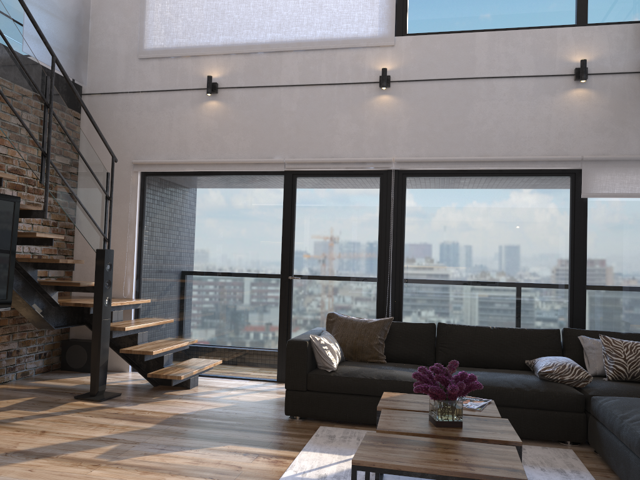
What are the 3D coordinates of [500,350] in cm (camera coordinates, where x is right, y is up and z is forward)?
(142, -81, 436)

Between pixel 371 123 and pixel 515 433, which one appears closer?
pixel 515 433

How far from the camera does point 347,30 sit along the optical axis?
5.28m

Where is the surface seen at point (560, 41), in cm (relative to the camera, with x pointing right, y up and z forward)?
(212, 183, 489)

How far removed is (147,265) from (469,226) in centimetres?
322

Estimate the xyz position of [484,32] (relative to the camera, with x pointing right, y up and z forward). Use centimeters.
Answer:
(149, 196, 503)

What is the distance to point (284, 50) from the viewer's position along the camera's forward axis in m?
5.40

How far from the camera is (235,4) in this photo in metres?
5.53

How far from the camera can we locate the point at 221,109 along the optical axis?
5.52 metres

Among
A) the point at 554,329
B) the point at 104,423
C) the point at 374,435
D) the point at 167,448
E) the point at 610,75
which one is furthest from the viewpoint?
the point at 610,75

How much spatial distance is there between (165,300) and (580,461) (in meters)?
3.96

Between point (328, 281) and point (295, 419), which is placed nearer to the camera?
point (295, 419)

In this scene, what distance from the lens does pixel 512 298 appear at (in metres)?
4.95

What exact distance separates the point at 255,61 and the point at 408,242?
2330mm

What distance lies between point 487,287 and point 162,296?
10.5 feet

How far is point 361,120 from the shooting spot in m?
5.22

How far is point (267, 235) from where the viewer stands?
543 cm

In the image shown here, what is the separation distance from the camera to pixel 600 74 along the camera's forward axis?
4.80 meters

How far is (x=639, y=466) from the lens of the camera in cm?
267

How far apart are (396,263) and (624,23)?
2880 millimetres

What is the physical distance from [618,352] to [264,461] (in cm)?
259

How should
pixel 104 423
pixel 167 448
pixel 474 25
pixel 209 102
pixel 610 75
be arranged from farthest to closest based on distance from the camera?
pixel 209 102 → pixel 474 25 → pixel 610 75 → pixel 104 423 → pixel 167 448

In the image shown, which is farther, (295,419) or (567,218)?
(567,218)
